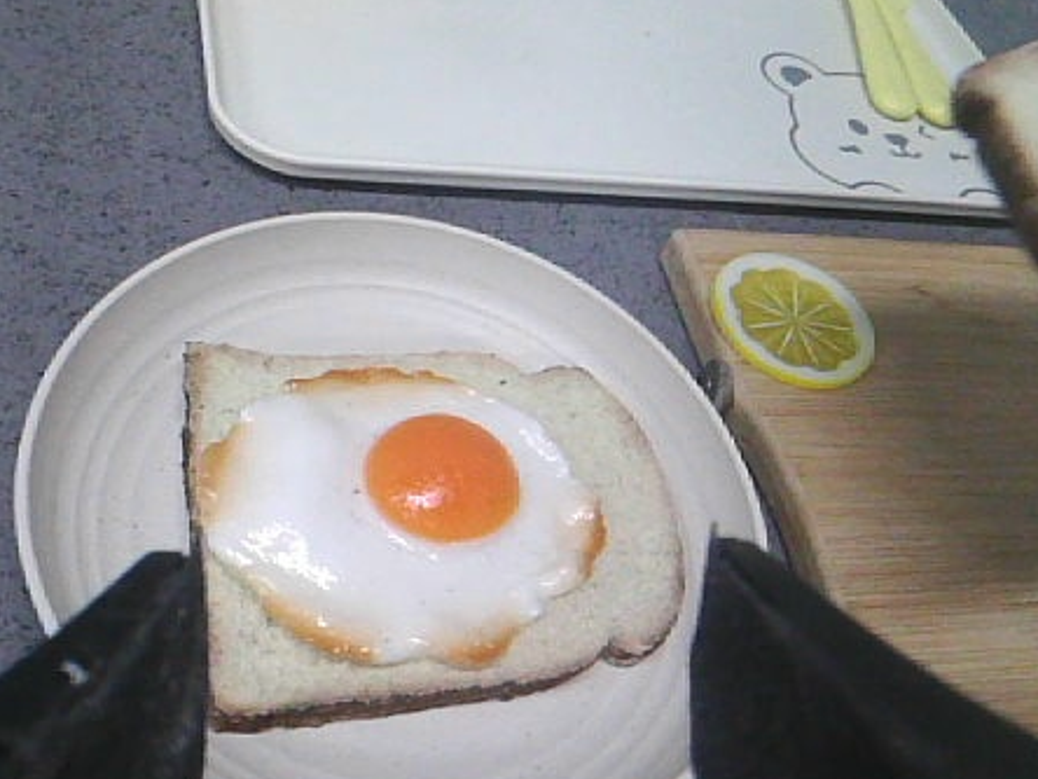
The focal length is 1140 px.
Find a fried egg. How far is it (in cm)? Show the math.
Pixel: (438, 478)
Endpoints: (283, 392), (515, 633)
Size in pixels = √((515 - 283)² + (633 - 392)²) = 335 px
True size ≈ 8.8 cm
Distance = focal length × true size / size in pixels = 1140 × 8.8 / 335 = 29.9 cm
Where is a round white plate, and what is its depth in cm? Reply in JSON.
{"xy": [115, 380], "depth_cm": 31.8}
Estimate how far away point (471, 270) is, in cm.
36.8
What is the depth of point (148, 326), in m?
0.33
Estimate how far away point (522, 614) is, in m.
0.29
